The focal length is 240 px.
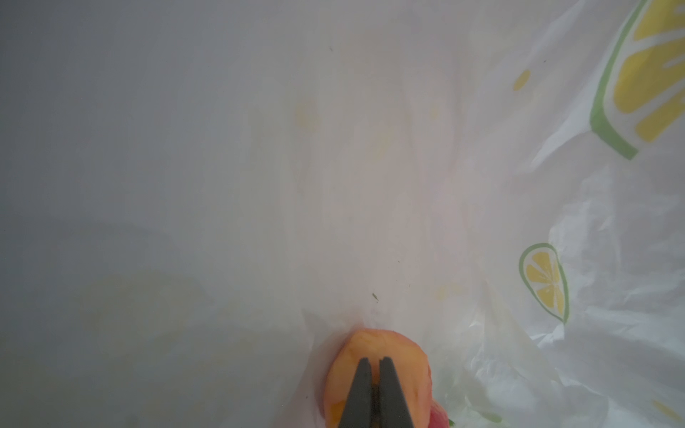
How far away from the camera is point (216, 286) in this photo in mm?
73

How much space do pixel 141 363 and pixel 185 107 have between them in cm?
6.2

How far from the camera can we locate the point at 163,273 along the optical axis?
0.062 metres

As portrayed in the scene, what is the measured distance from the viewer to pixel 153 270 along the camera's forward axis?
0.199ft

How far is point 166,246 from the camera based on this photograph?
2.44 inches

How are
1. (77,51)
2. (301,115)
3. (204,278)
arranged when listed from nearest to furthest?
(77,51) → (204,278) → (301,115)

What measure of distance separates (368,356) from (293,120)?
9.4 cm

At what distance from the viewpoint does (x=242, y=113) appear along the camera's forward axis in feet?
0.252

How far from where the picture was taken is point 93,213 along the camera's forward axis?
51 millimetres

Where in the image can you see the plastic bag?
[556, 185]

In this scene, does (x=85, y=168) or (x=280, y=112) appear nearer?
(x=85, y=168)

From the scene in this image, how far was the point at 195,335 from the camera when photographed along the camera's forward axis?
0.069m

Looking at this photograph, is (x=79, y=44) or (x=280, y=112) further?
(x=280, y=112)

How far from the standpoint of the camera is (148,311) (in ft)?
0.198

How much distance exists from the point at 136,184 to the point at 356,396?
0.076 m

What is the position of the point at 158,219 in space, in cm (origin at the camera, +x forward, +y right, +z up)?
(6.0, -5.2, 0.3)

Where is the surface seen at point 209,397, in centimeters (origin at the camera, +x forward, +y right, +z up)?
(7.3, -4.7, -4.7)

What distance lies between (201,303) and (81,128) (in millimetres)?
46
